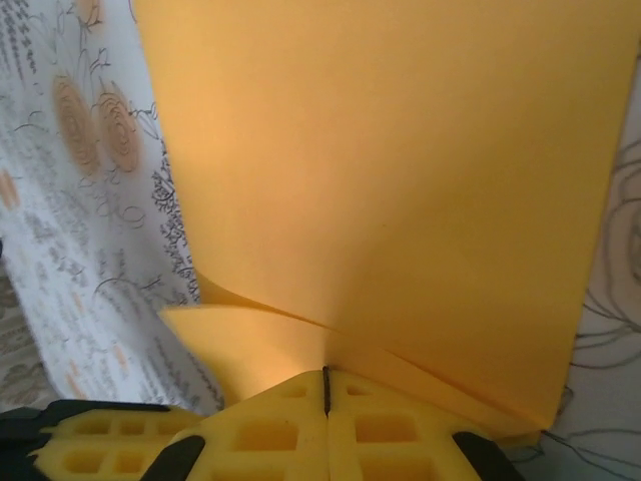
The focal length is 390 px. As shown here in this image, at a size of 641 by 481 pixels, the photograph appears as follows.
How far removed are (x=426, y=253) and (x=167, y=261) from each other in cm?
10.0

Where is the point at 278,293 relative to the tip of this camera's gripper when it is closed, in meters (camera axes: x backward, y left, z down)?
(-0.002, 0.012, -0.023)

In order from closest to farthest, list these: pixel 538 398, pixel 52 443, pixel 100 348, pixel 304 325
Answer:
pixel 538 398 < pixel 304 325 < pixel 52 443 < pixel 100 348

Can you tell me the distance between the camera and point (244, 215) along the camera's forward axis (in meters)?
0.09

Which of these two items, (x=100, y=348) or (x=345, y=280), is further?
(x=100, y=348)

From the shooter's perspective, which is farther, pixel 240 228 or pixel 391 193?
pixel 240 228

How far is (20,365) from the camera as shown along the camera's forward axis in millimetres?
551

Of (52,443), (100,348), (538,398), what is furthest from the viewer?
(100,348)

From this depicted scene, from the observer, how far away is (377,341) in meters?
0.08

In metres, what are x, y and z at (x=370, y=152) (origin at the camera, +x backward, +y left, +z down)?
(-0.066, -0.008, -0.015)

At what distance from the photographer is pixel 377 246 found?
0.07 m

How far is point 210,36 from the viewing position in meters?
0.08

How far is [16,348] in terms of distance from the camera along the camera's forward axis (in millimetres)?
543

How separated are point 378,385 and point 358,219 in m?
0.04

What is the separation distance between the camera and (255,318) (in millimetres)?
103

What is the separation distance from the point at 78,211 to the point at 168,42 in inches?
5.08

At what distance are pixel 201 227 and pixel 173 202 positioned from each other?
0.02 metres

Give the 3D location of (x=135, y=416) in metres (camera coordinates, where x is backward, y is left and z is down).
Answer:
(-0.135, 0.065, 0.061)

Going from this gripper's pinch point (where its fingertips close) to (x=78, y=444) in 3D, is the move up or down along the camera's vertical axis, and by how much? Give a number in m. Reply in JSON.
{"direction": "down", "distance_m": 0.024}

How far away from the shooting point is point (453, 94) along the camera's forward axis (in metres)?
0.05

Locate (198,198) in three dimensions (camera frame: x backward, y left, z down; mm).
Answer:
(-106, 34, -11)

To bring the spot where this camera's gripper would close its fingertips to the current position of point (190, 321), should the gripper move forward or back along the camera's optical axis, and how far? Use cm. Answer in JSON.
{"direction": "forward", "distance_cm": 3.2}

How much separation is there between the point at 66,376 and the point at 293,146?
438mm

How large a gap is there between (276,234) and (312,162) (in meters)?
0.02

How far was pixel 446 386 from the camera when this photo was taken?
0.229 ft

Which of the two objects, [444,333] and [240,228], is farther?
[240,228]

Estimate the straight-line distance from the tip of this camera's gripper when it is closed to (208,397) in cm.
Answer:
7.7
